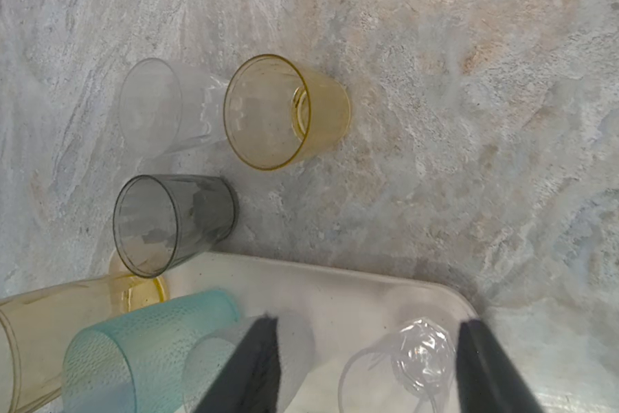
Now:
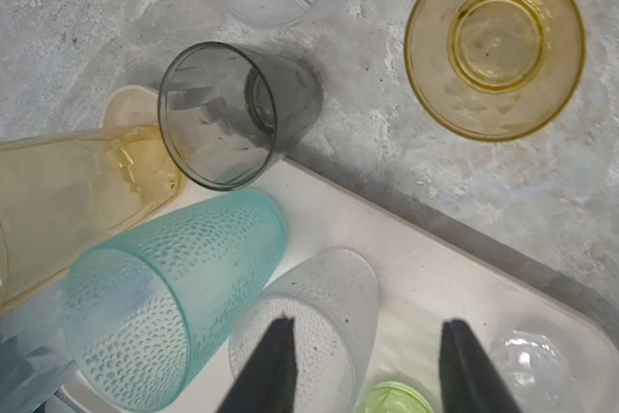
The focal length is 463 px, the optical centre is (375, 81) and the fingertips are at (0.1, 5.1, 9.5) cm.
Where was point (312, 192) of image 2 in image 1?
[247, 272]
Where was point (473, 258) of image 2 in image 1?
[354, 273]
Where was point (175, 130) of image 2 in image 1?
[129, 248]
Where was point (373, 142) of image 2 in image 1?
[276, 216]
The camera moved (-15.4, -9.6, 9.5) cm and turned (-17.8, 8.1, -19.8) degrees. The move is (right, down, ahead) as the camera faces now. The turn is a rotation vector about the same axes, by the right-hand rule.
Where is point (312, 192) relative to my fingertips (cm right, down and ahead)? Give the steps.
Match in image 1: (247, 272)
Lens distortion: small
Without the rotation = (247, 272) rotated by (17.8, -8.1, 19.8) degrees = (151, 63)
Shift in x = 151 - 312 = -161 px
Pixels from centre = 151 - 375 = -224 px
Depth = (focal length * move right - pixels from centre * move ahead) / shift = (463 * (-15.4) - (-224) * 9.5) / (-161) = (-7130.2 - (-2128)) / (-161) = -5002.2 / (-161) = 31.1 cm
Right of the camera: about -4.2 cm
Down from the camera: about 6.9 cm
From the fingertips = (right, down, depth) - fingertips = (-4.2, 6.9, 31.1) - (0.1, 5.1, 9.5) = (-4.3, 1.8, 21.6) cm
Between the fingers? no
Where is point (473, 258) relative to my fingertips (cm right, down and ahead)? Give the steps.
Match in image 1: (354, 273)
Lens distortion: small
Without the rotation = (354, 273) rotated by (17.8, -8.1, 19.8) degrees = (255, 96)
Shift in x = 255 - 473 = -218 px
Pixels from centre = 255 - 375 = -120 px
Depth = (focal length * move right - pixels from centre * move ahead) / shift = (463 * (-15.4) - (-120) * 9.5) / (-218) = (-7130.2 - (-1140)) / (-218) = -5990.2 / (-218) = 27.5 cm
Right of the camera: about 5.9 cm
Down from the camera: about 9.8 cm
From the fingertips = (right, down, depth) - fingertips = (5.9, 9.8, 27.5) - (0.1, 5.1, 9.5) = (5.8, 4.7, 18.0) cm
Between the fingers? no
